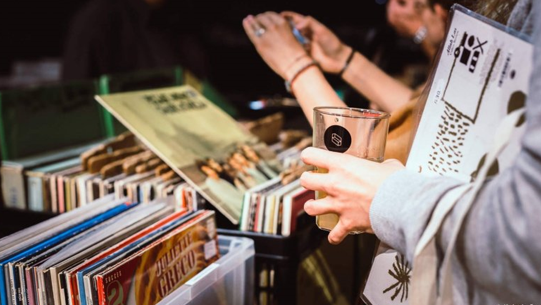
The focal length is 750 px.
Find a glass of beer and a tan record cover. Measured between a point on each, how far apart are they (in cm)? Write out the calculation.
Glass of beer: at (348, 141), depth ≈ 82.5 cm
Tan record cover: at (196, 141), depth ≈ 120.9 cm
Gap across the image ≈ 20.5 cm
Depth gap = 120.9 - 82.5 = 38.4 cm
Total distance = √(gap across the image² + depth gap²) = √(20.5² + 38.4²) = 43.5 cm
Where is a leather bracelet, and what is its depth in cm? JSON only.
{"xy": [298, 74], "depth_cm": 101.0}
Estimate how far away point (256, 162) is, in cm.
124.0
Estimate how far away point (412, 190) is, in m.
0.72
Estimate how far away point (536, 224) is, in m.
0.64
